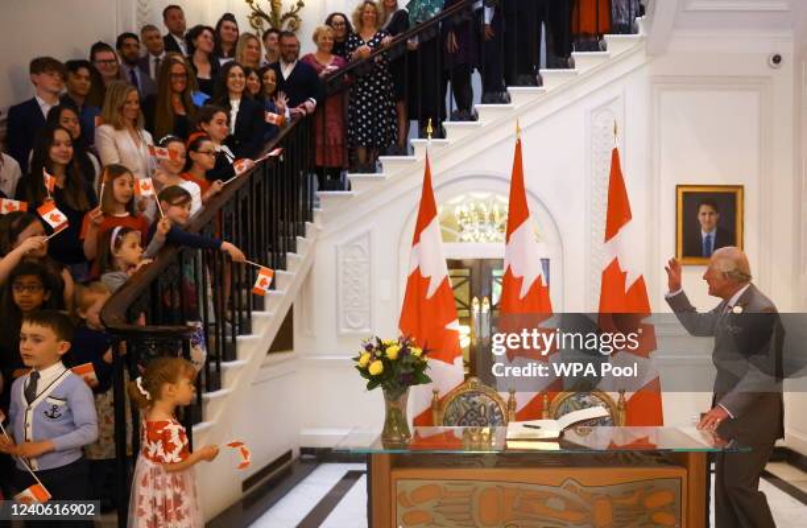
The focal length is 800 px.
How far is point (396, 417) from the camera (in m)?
3.408
